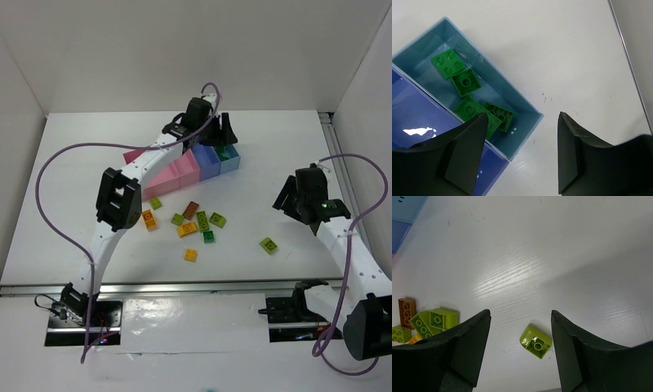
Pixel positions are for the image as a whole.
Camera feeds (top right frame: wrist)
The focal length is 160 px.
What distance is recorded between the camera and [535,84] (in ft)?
0.99

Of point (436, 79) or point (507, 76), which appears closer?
point (436, 79)

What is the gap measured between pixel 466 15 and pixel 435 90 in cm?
12.8

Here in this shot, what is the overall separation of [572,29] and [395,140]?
1.217 feet

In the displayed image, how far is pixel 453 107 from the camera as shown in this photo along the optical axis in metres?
0.23

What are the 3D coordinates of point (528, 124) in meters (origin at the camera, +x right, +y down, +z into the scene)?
(0.008, 0.035, 0.222)

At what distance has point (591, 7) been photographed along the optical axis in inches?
14.97

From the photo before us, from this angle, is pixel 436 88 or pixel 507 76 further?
pixel 507 76

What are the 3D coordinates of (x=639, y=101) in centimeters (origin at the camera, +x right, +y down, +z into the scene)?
(33.2, 0.5, 45.2)

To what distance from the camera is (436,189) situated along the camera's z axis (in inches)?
3.08

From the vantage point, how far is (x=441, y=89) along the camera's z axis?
0.23 meters

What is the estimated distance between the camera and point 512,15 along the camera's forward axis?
286 mm

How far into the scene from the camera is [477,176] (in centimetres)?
21.6

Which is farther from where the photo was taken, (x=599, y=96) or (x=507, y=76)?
(x=599, y=96)

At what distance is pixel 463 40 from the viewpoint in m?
0.19

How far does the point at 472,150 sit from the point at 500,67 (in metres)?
0.18

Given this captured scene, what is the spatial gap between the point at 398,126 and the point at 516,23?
0.24 metres
